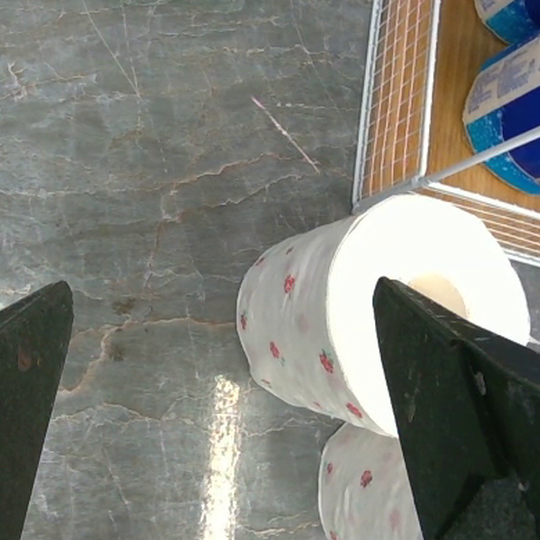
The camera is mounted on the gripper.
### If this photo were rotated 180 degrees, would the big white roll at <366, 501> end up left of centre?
yes

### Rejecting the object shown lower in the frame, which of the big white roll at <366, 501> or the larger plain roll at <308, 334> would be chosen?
the larger plain roll

